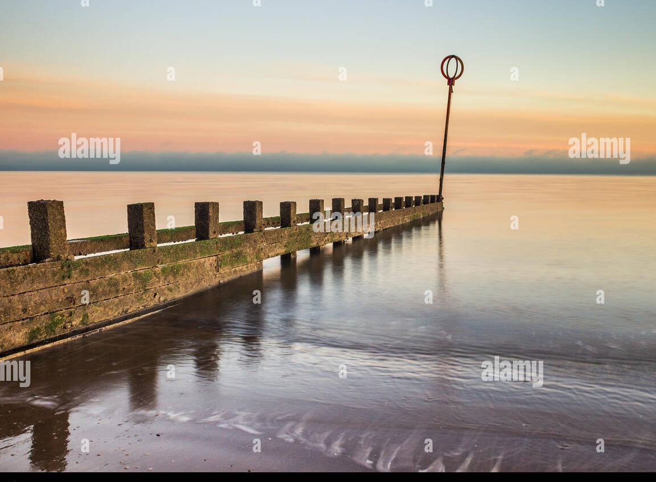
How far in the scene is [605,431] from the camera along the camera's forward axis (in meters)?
4.85

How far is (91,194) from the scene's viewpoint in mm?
62669

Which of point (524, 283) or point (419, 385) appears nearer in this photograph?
point (419, 385)

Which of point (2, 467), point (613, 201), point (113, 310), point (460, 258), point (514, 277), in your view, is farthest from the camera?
point (613, 201)

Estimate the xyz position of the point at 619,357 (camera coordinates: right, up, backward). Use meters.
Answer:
(3.52, -1.41, -7.13)

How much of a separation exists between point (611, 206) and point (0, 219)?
41.4 m

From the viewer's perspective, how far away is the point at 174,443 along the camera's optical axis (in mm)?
4607

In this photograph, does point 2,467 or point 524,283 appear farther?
point 524,283

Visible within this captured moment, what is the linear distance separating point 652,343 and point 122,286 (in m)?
7.33

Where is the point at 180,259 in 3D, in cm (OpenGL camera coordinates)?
(-248, -31, -1013)

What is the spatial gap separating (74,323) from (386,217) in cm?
1792

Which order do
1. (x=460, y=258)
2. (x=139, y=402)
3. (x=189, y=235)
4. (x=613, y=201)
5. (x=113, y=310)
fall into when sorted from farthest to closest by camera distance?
(x=613, y=201) → (x=460, y=258) → (x=189, y=235) → (x=113, y=310) → (x=139, y=402)

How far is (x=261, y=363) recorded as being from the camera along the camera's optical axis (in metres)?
6.81

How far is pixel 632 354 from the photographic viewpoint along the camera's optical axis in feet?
24.0

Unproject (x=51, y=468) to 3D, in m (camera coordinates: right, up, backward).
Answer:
(-1.94, -1.60, -4.24)

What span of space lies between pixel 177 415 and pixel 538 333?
5.31m

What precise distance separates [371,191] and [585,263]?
200 feet

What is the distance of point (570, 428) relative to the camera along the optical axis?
4915 mm

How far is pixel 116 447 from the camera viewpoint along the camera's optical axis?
4544mm

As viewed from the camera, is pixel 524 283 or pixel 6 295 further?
pixel 524 283

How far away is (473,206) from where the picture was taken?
4779 centimetres

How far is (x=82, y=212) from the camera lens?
127ft
